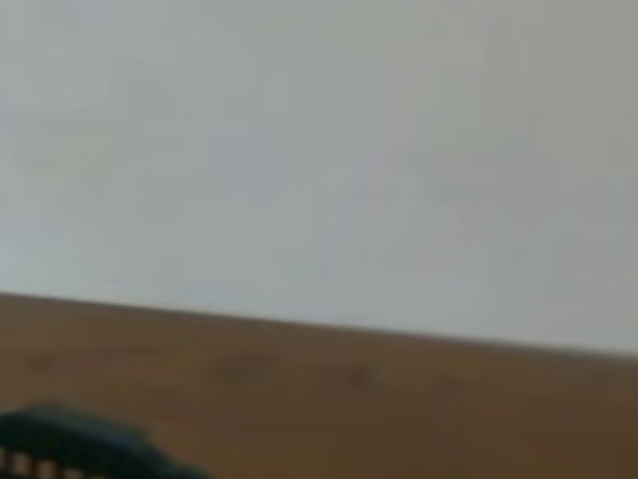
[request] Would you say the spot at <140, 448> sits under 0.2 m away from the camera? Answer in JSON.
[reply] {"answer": false}
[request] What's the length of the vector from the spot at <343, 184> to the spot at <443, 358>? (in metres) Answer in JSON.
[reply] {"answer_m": 0.159}
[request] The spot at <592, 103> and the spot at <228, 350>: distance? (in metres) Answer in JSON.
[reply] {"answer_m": 0.329}
